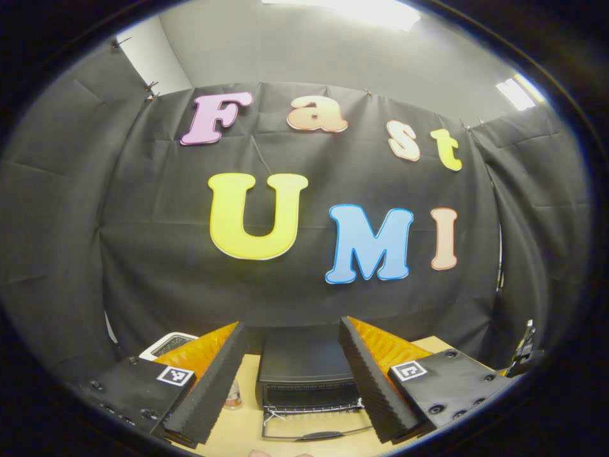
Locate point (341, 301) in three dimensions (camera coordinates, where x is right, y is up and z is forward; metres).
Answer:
(0.140, -0.302, 0.689)

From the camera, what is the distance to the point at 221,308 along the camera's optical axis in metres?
0.619

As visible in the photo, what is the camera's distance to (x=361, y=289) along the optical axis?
703 millimetres

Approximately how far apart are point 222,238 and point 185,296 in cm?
28.2

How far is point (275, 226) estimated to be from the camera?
66.7 centimetres

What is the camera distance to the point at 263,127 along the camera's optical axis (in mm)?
706

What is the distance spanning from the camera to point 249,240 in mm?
651

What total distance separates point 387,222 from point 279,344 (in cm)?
60.8

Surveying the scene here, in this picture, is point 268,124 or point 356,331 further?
point 268,124

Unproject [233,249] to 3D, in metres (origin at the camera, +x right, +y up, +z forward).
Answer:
(-0.236, -0.078, 0.640)

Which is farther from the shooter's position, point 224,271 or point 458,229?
point 458,229

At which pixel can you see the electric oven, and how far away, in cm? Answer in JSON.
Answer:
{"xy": [309, 374], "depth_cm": 34.0}

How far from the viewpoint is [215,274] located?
0.628 metres

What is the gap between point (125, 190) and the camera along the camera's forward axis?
0.572 m

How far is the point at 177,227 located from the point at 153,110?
74.6 cm

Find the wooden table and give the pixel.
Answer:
(236, 431)

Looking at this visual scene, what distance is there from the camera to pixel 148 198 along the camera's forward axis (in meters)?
0.601

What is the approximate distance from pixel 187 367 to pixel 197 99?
3.545ft

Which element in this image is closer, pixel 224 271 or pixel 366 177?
pixel 224 271
